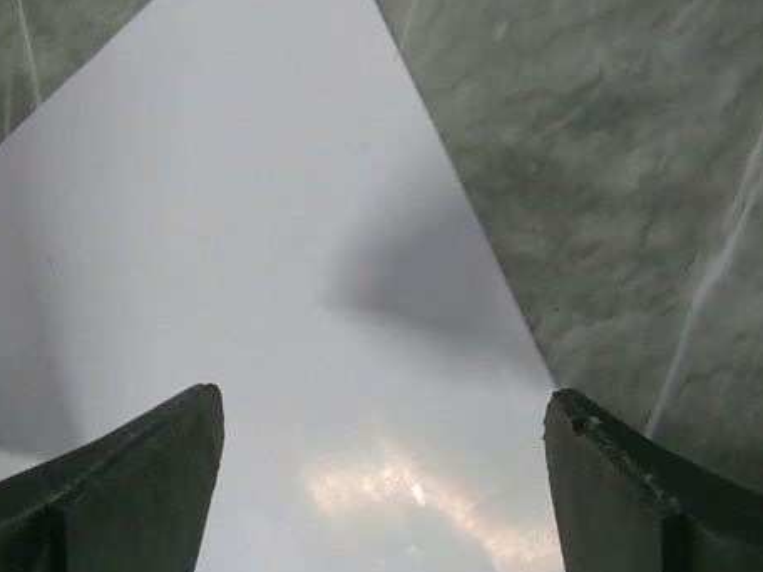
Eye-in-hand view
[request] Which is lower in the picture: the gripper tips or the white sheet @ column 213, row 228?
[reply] the gripper tips
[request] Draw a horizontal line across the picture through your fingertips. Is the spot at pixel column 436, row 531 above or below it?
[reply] below
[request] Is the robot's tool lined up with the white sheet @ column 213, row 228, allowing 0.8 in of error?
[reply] no
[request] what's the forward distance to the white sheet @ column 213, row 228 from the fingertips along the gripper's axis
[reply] 0.057 m
